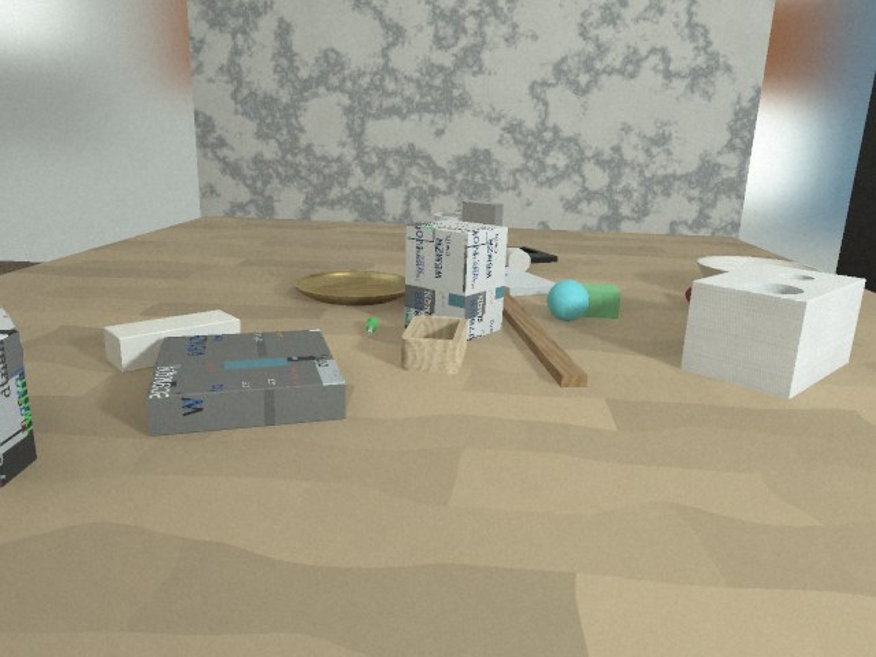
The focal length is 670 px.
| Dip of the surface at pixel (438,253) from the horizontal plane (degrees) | 90° |
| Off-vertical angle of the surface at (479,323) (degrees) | 0° |
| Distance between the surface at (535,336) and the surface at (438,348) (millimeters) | 112 mm |
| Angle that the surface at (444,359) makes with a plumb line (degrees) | 0° |
